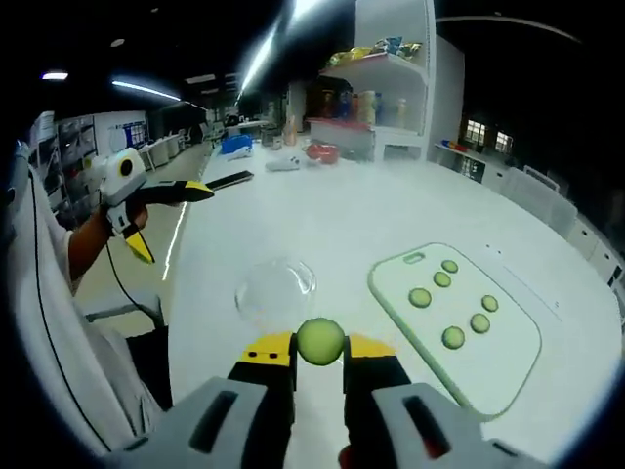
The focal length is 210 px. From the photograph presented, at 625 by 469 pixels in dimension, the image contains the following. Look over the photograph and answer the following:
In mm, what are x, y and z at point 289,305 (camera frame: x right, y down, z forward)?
(-42, 86, 242)

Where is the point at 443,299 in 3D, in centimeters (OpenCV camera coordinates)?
(16.5, 8.8, 23.8)

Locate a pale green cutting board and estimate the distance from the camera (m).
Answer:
[460,317], 0.211 m

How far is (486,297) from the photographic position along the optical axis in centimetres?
22.7

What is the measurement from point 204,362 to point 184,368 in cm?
2.9

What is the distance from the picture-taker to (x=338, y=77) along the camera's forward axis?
3.679ft

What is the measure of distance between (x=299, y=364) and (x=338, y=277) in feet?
0.454

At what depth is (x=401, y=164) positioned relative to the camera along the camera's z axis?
2.860 feet

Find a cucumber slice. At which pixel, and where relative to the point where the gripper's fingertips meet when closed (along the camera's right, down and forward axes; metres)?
(318, 341), offset (-0.014, 0.007, -0.018)

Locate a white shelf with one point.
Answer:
(386, 77)

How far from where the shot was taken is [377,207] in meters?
0.473

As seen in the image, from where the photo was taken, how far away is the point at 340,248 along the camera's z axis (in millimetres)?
341

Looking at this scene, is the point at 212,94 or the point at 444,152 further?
the point at 212,94

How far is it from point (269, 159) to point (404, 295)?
32.14 inches

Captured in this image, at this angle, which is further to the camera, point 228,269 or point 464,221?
point 464,221

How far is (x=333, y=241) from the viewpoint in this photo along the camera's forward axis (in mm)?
355

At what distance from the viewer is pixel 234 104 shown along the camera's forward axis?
5212 millimetres

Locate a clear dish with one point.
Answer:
(276,285)

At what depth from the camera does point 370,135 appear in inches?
32.06

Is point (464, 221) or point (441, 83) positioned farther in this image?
point (441, 83)

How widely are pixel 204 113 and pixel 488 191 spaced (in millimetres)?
7255
